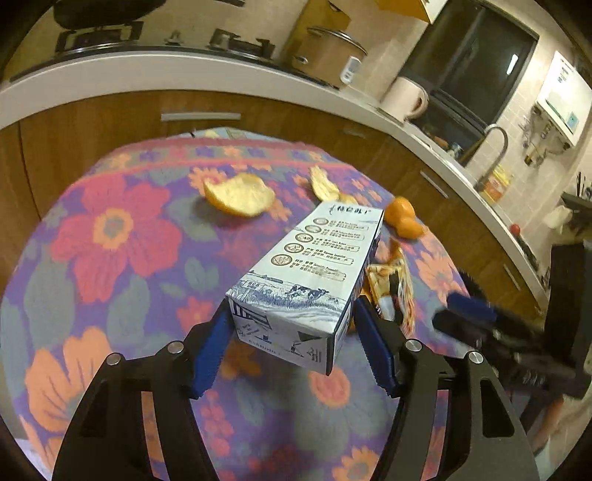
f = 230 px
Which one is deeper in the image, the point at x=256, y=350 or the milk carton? The point at x=256, y=350.
